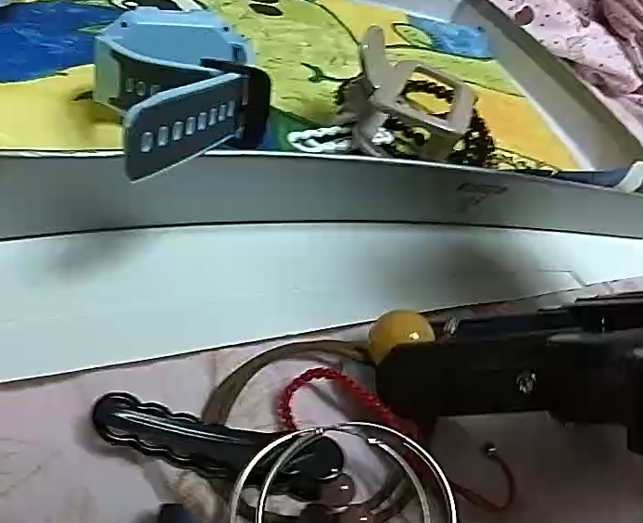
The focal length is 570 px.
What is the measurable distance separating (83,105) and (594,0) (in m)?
0.479

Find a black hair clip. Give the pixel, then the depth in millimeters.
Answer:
(168, 435), 117 millimeters

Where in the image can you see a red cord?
[325,393]

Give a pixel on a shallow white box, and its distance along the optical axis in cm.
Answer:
(290,206), 18.5 cm

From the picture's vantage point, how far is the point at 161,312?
0.488ft

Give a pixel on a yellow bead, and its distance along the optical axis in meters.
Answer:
(403,334), 0.148 meters

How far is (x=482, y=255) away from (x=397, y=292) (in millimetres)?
53

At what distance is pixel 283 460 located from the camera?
0.395 feet

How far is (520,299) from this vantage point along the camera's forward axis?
0.208 meters

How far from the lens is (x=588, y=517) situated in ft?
0.478

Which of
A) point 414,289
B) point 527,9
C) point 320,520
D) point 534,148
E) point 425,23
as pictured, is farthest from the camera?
point 527,9

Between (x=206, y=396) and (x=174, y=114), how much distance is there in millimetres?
68

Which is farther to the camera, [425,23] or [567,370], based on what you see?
[425,23]

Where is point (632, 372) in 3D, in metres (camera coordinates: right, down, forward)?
(0.059, 0.018, 0.095)

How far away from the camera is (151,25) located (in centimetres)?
18.2

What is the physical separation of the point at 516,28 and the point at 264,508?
1.293 ft

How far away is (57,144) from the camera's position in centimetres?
18.3

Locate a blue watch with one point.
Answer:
[173,82]

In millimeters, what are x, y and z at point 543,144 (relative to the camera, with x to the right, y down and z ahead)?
(134, -75, 322)

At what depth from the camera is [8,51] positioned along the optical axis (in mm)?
217

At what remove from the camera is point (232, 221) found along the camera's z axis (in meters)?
0.182
